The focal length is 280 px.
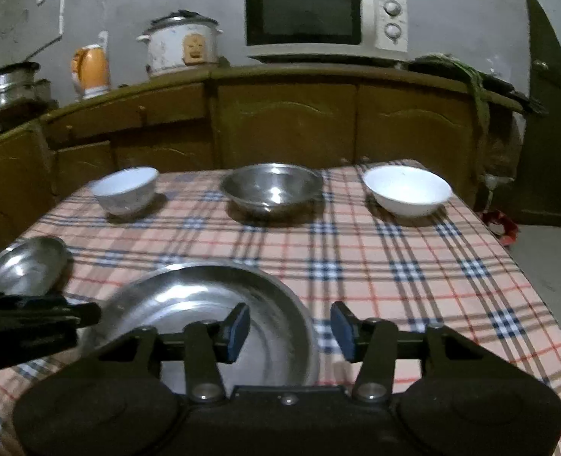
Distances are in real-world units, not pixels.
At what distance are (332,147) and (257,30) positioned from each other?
404mm

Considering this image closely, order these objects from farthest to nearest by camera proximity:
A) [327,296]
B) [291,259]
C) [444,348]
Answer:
[291,259]
[327,296]
[444,348]

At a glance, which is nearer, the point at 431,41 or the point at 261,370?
the point at 261,370

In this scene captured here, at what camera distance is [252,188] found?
490mm

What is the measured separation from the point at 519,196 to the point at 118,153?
6.258 ft

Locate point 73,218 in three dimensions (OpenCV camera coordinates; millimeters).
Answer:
(-423, -24, 468)

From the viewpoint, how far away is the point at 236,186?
47.2cm

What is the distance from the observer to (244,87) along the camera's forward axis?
0.67 metres

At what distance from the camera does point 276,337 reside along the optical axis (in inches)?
7.88

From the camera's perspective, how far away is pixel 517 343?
19.2cm

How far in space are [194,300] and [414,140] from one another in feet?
2.23

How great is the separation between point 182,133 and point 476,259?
0.77 metres

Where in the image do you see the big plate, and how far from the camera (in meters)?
(196, 301), 0.239 meters

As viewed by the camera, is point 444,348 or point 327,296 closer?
point 444,348

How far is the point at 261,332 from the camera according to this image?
0.21m

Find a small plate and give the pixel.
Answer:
(25, 263)

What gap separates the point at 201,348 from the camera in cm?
7.4

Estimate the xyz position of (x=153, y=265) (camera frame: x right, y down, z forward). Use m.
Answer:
(-0.166, 0.047, 0.341)

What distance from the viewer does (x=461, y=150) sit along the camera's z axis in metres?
0.66
